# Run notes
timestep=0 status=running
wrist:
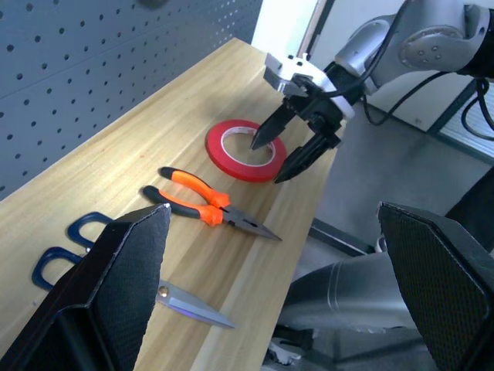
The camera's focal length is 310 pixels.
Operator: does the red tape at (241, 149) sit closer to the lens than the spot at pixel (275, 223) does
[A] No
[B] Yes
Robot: A
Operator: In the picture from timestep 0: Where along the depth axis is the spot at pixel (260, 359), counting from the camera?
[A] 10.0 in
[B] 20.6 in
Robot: A
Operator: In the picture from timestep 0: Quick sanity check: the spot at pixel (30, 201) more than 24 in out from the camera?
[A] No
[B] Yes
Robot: A
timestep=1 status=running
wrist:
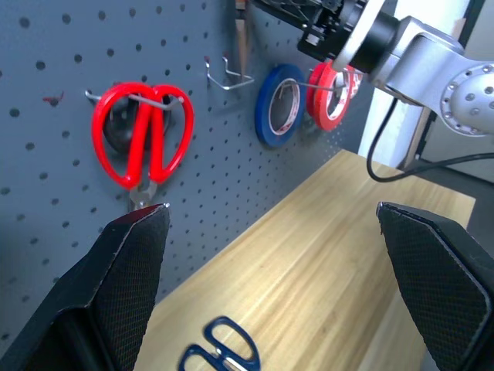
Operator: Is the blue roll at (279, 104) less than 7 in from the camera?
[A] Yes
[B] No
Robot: B
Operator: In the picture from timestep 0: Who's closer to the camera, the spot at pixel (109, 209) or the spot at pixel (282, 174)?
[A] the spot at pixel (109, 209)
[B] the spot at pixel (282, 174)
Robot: A
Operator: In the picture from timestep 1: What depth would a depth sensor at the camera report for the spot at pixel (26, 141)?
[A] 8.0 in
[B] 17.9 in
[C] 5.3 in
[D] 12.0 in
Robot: A
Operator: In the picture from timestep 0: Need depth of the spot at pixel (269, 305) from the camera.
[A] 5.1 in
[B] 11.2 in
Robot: B
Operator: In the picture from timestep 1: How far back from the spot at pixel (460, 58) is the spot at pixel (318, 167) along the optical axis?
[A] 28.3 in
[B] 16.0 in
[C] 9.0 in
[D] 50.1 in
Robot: B
